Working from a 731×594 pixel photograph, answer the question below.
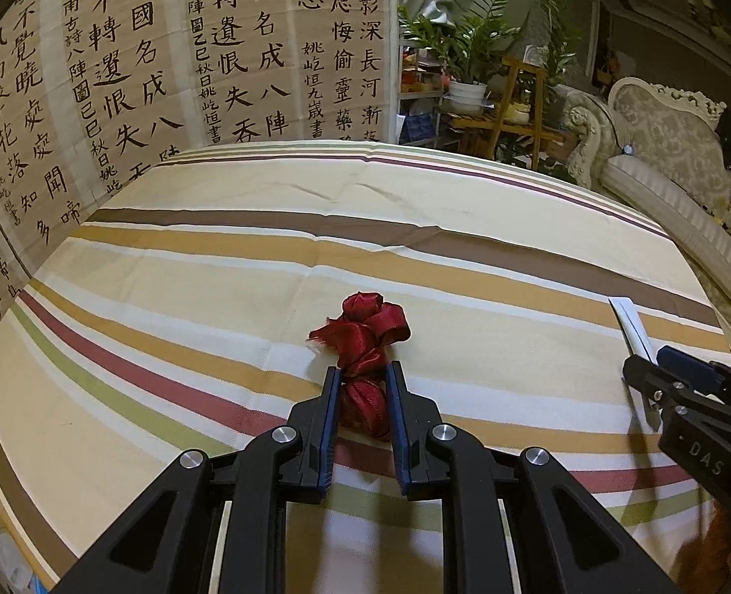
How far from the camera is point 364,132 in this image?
895 mm

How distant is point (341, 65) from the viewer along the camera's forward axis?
69.0 cm

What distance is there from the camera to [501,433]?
118 millimetres

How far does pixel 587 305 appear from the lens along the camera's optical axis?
6.65 inches

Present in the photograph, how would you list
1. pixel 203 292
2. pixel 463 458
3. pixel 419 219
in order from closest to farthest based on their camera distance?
pixel 463 458 < pixel 203 292 < pixel 419 219

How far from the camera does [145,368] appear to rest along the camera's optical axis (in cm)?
13.7

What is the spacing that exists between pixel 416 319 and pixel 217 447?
120 mm

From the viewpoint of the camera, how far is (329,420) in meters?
0.085

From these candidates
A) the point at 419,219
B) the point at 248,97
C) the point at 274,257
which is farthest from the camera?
the point at 248,97

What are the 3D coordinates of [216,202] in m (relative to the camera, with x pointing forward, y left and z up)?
(0.257, 0.141, 0.090)

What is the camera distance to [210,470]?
0.063m

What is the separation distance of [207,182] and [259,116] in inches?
21.01

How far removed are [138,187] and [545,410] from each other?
0.492 m

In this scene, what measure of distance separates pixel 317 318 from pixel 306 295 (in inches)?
0.76

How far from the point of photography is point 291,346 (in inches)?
5.94

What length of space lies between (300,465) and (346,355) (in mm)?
57

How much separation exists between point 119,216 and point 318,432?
35.6 cm

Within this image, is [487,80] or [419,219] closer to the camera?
[419,219]

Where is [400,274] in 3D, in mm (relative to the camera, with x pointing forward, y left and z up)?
(186, -22, 14)

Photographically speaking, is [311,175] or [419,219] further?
[311,175]

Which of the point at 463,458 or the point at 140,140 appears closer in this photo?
the point at 463,458

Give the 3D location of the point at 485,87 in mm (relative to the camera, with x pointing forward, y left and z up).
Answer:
(894, -456, 792)

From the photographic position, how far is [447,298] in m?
0.173
